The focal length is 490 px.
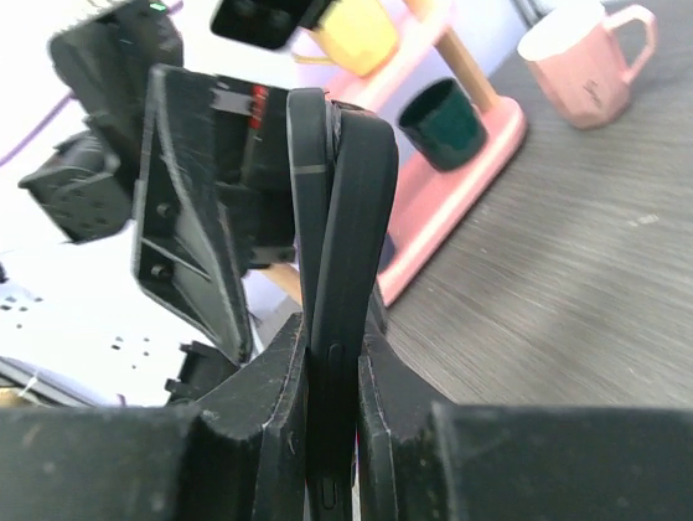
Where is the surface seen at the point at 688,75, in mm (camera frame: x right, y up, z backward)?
(346, 187, -495)

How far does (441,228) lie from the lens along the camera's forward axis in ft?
1.891

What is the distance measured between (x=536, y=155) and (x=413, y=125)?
150 mm

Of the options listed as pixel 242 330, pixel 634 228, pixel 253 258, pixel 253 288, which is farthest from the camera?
pixel 253 288

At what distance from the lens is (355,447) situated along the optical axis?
0.365 feet

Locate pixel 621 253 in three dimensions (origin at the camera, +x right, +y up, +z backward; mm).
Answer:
(234, 6, -413)

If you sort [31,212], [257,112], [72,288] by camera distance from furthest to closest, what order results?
[72,288] > [31,212] > [257,112]

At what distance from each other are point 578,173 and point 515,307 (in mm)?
170

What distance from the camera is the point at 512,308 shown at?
456mm

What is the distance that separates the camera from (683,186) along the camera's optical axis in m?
0.415

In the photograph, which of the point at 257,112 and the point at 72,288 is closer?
the point at 257,112

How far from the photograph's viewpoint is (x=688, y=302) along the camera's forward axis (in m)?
0.349

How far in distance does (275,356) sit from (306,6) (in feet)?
0.615

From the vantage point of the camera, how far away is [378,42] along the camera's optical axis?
1.725ft

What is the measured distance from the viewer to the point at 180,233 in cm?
22.0

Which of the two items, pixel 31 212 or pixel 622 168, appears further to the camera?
pixel 622 168

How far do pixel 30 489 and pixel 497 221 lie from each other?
1.832 ft

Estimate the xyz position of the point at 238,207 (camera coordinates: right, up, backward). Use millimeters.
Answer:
(-55, 27, -246)

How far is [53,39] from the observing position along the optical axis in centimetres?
25.5

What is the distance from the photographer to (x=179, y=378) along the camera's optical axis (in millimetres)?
487

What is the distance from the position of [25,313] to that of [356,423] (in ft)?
1.513

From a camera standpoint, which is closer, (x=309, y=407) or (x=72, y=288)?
(x=309, y=407)

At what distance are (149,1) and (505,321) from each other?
373mm
